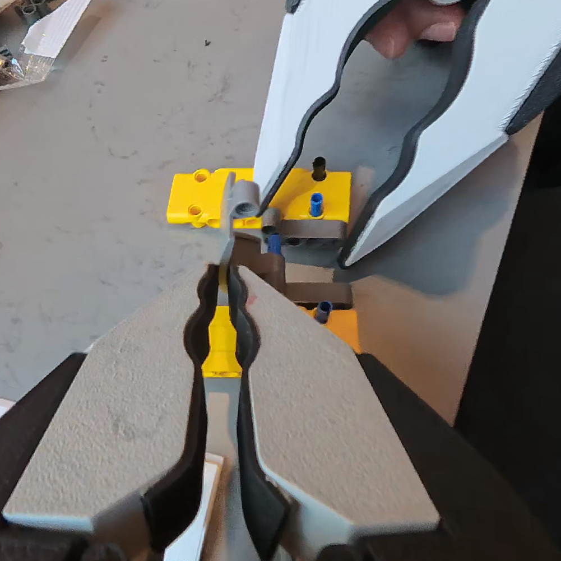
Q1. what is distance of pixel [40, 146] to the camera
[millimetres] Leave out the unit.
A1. 203

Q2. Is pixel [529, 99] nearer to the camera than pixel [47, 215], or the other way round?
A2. pixel [529, 99]

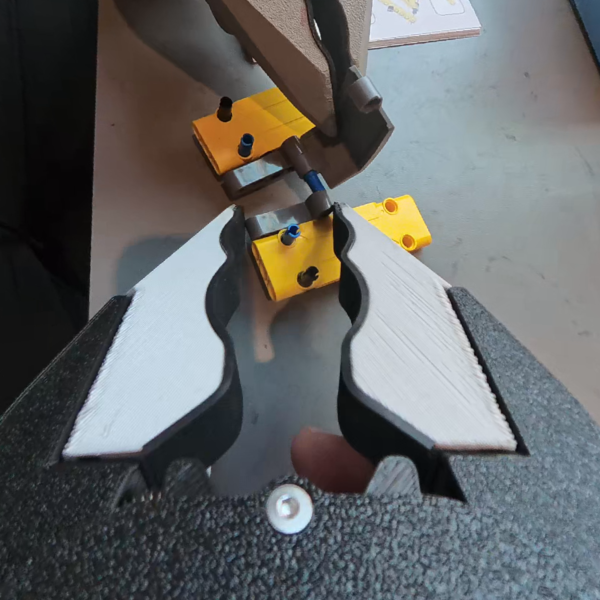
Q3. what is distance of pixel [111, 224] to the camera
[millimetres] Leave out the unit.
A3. 149

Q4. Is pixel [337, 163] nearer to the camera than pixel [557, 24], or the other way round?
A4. pixel [337, 163]

